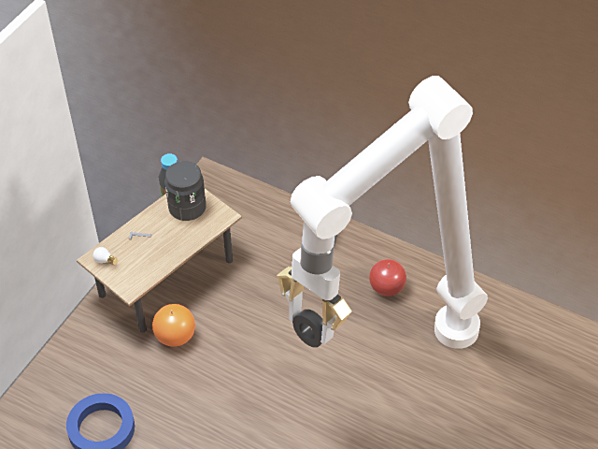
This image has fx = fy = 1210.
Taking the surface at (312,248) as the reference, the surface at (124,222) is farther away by 1.45 m.
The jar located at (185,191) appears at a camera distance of 2.16 m.
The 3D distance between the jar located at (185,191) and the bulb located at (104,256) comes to 0.18 m.
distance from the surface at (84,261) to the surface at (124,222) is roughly 1.04 m
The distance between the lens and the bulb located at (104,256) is 2.15 m.
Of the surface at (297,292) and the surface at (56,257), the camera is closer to the surface at (297,292).
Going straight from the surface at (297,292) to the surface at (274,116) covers 1.63 m.
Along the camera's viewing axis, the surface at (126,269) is 2.16 m out.
